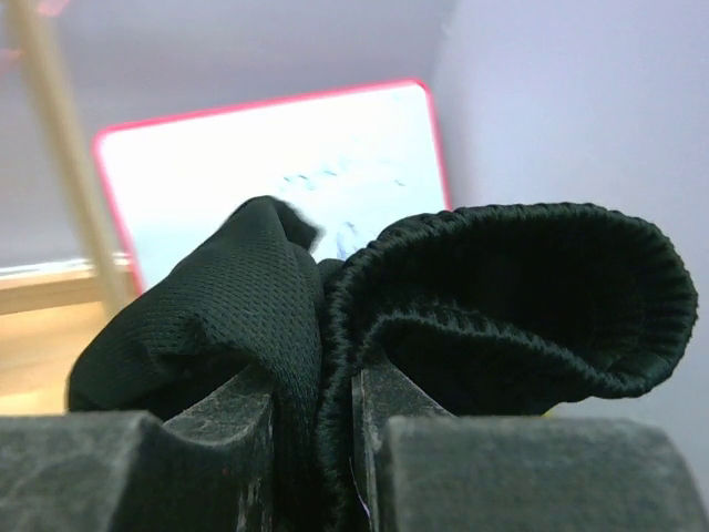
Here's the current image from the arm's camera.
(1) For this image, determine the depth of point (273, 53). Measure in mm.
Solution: The depth is 596 millimetres.
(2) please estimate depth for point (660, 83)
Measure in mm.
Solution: Estimated at 400 millimetres.
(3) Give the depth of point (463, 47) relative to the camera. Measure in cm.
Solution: I'd estimate 63.3 centimetres.
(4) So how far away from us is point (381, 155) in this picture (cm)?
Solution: About 63.2 centimetres from the camera.
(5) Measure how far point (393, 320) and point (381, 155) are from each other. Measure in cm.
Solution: 53.5 centimetres
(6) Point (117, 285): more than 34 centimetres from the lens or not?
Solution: yes
